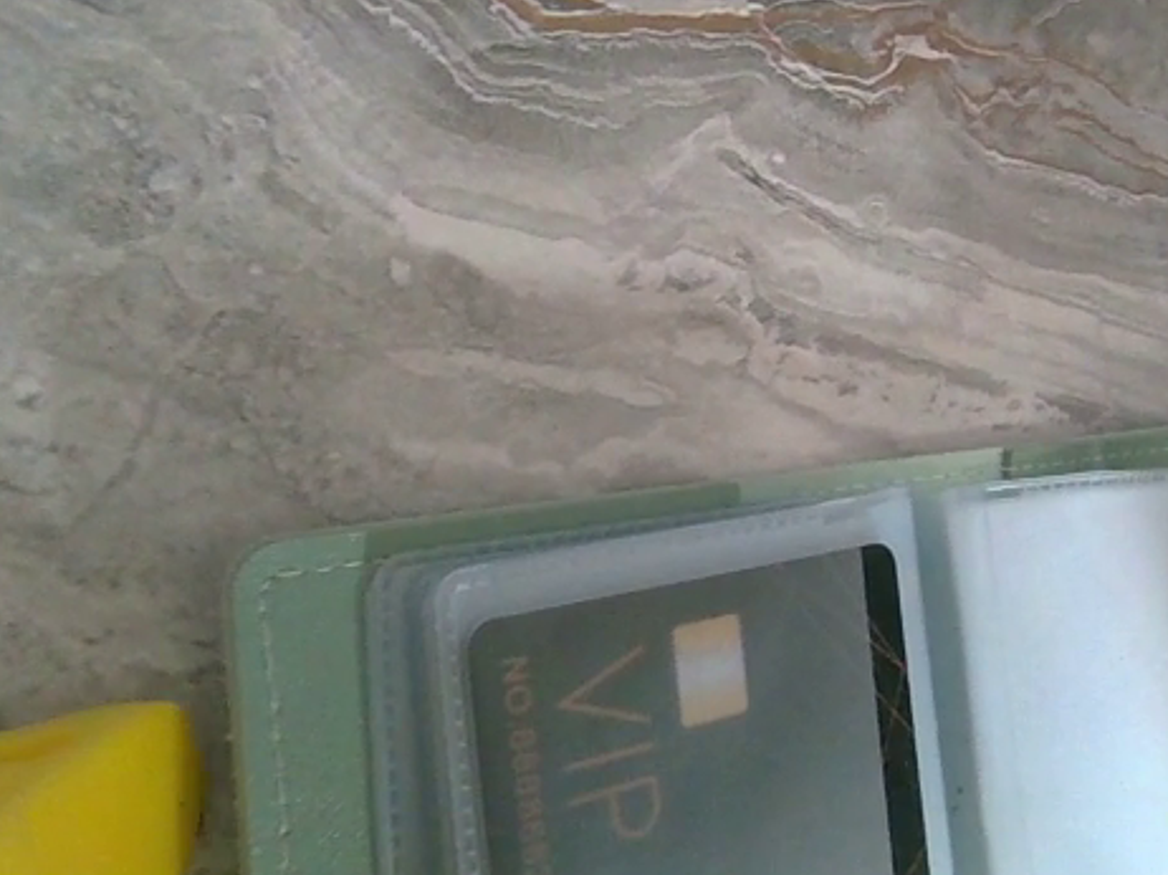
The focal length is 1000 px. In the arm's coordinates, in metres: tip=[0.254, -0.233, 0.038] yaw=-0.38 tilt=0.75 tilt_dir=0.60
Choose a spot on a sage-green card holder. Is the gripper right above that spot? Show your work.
Sage-green card holder: at (297, 638)
Going straight down, the gripper lands at: (652, 745)
Error right in the image ≈ -0.033 m
Error up in the image ≈ 0.010 m
Image right, in the arm's axes = (cos(yaw), sin(yaw)) = (cos(-0.38), sin(-0.38)) = (0.929, -0.371)
Image up, in the arm's axes = (-sin(yaw), cos(yaw)) = (0.371, 0.929)
Move = error right * image right + error up * image up = -0.033 * (0.929, -0.371) + 0.010 * (0.371, 0.929) = (-0.027, 0.022) m
Goal = tip + move = (0.254, -0.233) + (-0.027, 0.022) = (0.227, -0.211) m
Distance to move = sqrt((-0.027)^2 + 0.022^2) = 0.035 m
Lined up (within 0.02 m)? 0.035 >= 0.02, so no
